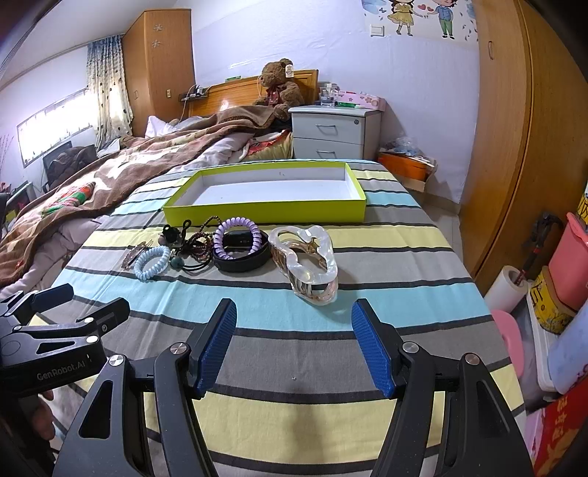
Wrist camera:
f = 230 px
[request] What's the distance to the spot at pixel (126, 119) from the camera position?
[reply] It's roughly 72.0 in from the lens.
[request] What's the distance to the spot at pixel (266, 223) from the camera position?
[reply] It's roughly 11.5 in from the lens.
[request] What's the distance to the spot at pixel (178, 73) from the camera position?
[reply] It's roughly 62.2 in from the lens.
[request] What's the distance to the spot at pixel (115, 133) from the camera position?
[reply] It's roughly 71.5 in from the lens.
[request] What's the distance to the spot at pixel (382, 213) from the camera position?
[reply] It's roughly 11.8 in from the lens.
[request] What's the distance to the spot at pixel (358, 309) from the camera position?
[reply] It's roughly 4.2 in from the lens.
